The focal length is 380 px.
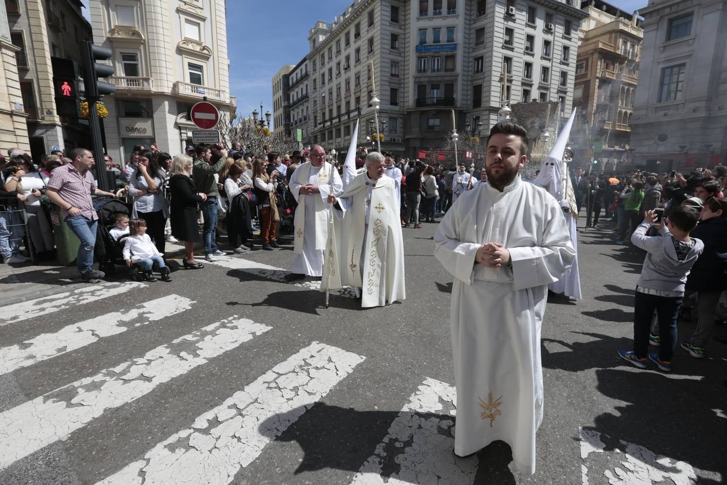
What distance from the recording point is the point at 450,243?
2.28m

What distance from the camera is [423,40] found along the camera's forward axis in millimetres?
39656

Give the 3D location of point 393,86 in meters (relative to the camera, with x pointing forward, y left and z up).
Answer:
(40.47, -3.16, 16.48)

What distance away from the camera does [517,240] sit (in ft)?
6.96

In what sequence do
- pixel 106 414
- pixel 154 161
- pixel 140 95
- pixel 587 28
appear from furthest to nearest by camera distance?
pixel 587 28, pixel 140 95, pixel 154 161, pixel 106 414

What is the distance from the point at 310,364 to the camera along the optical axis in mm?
3430

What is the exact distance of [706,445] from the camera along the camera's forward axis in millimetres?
2529

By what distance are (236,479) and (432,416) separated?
1.35 meters

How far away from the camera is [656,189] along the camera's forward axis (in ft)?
29.3

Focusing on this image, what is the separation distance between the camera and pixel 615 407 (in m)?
2.91

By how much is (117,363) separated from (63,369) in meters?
0.42

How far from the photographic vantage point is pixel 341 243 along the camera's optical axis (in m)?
5.42

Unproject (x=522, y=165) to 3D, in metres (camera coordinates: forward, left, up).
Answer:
(2.20, -0.91, 0.44)

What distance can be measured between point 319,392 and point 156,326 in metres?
2.24

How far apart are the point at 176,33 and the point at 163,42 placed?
1373mm

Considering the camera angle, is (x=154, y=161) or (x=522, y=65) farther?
(x=522, y=65)

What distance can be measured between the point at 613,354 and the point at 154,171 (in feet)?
23.1

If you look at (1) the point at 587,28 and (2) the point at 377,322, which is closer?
(2) the point at 377,322

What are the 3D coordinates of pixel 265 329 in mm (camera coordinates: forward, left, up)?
(4141, 1063, -941)

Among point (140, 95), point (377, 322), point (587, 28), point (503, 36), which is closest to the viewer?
point (377, 322)

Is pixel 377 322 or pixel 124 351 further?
pixel 377 322

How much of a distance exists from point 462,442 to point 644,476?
1.09 m

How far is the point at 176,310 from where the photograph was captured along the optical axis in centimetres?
463
